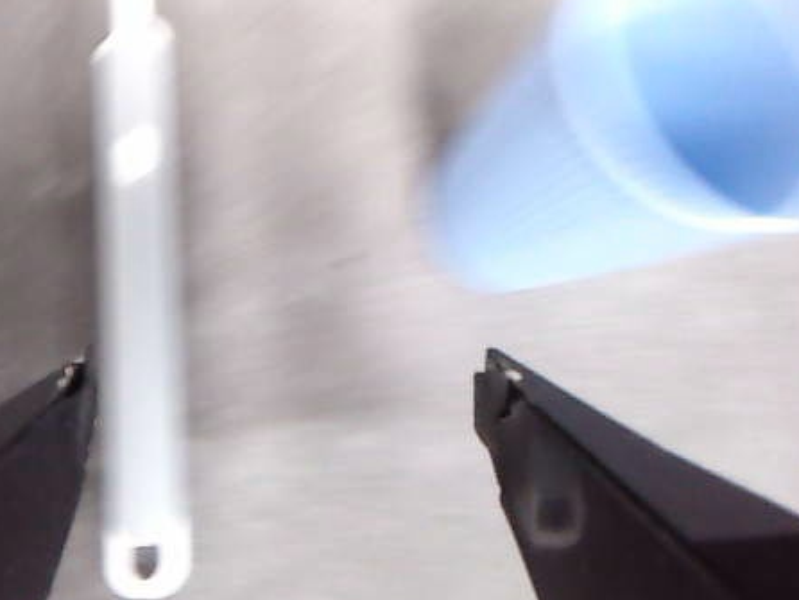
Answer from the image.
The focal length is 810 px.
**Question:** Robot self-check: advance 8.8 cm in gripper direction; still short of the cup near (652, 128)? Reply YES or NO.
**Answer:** YES.

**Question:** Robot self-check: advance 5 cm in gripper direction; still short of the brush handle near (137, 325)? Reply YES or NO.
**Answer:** YES.

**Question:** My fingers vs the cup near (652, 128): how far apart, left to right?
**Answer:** 4.6 in right.

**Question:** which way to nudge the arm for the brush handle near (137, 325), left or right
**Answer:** Left.

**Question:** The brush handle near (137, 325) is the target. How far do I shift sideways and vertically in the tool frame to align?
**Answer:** 1.7 in left / 1.6 in down.

